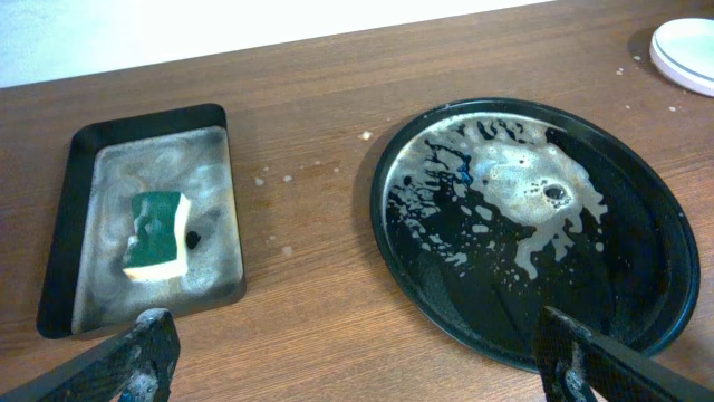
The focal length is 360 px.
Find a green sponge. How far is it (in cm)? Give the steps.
Location: (154, 256)
Endpoints: (154, 279), (158, 192)
Apparent span = sqrt((158 - 154)^2 + (279 - 192)^2) = 87 px
Physical span ≈ 9.5 cm
Distance from the camera = focal length * physical span / apparent span = 360 * 9.5 / 87 = 39.3 cm
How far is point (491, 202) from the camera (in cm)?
44.2
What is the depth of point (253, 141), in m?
0.49
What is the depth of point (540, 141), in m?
0.50
